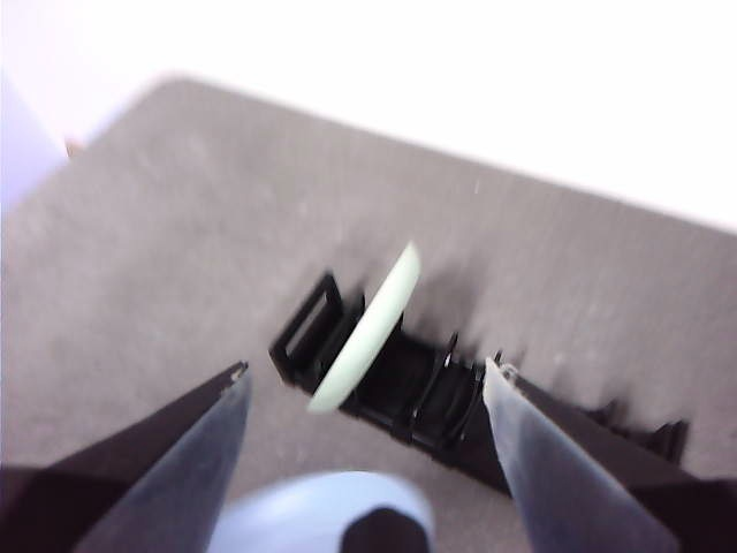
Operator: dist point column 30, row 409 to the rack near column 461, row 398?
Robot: 50.5 centimetres
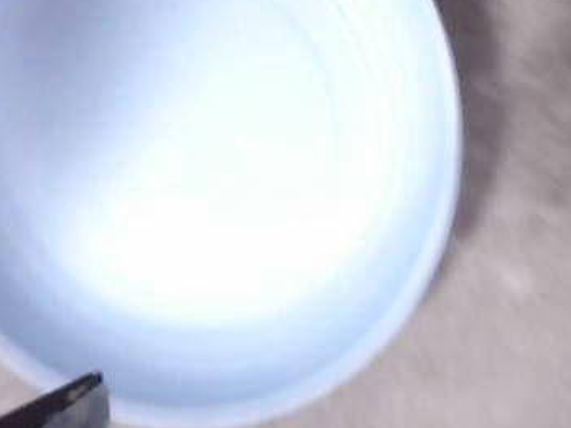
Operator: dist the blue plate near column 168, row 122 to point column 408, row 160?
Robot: 8.7 centimetres
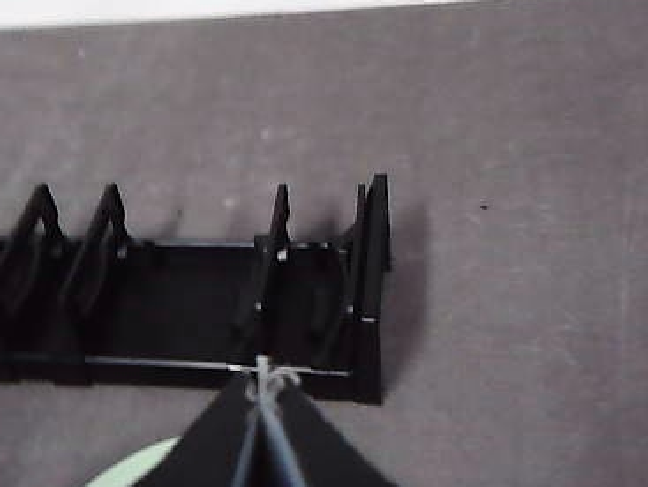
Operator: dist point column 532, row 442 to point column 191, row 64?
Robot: 46.7 centimetres
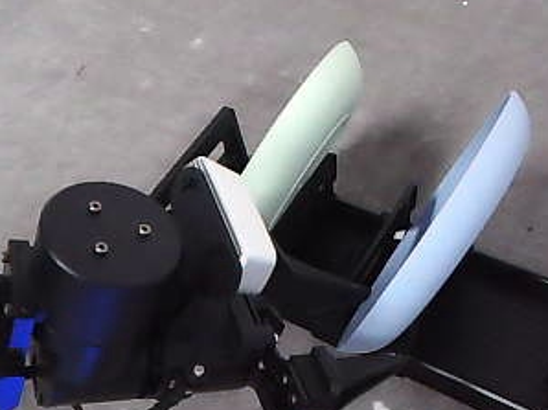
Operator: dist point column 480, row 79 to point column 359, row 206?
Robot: 17.4 centimetres
